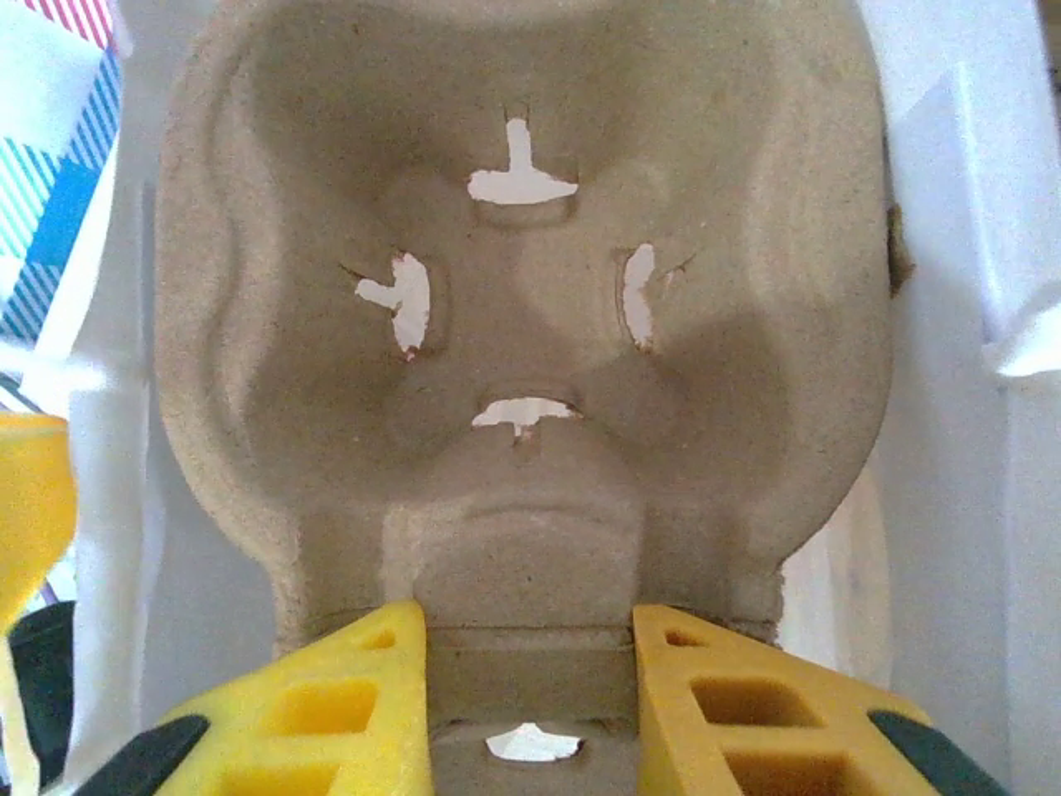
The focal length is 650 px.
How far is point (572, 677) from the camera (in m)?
0.089
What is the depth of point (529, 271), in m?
0.133
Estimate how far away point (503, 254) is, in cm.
13.3
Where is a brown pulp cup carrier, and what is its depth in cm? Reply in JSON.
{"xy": [514, 332], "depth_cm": 13.3}
